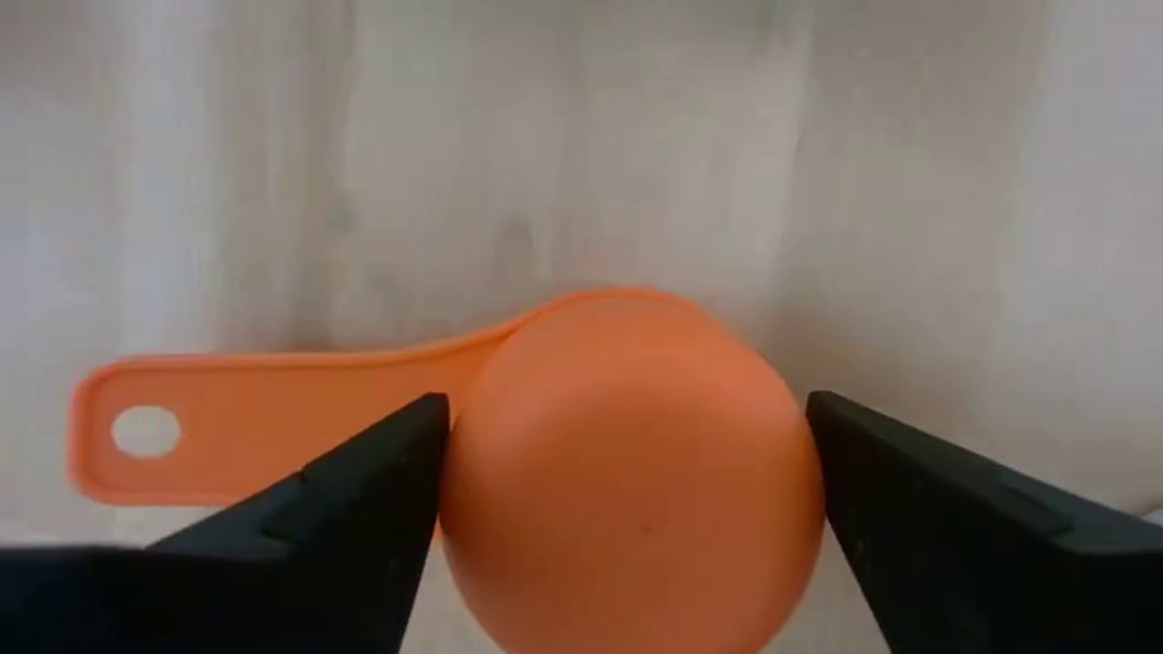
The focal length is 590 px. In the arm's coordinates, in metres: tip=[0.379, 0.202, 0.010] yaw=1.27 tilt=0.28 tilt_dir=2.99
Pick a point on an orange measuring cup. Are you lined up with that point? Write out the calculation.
Orange measuring cup: at (626, 491)
Spot straight below the gripper: (635, 425)
Gap right in the picture ≈ -0.002 m
Gap up in the picture ≈ -0.004 m
Picture right, in the arm's axes = (cos(yaw), sin(yaw)) = (cos(1.27), sin(1.27)) = (0.296, 0.955)
Picture up, in the arm's axes = (-sin(yaw), cos(yaw)) = (-0.955, 0.296)
Move = gap right · picture right + gap up · picture up = -0.002 · (0.296, 0.955) + (-0.004) · (-0.955, 0.296) = (0.003, -0.003) m
Target = tip + move = (0.379, 0.202) + (0.003, -0.003) = (0.382, 0.199) m
Distance to move = √(0.003² + (-0.003)²) = 0.004 m
Lined up (within 0.02 m)? 0.004 < 0.02, so yes
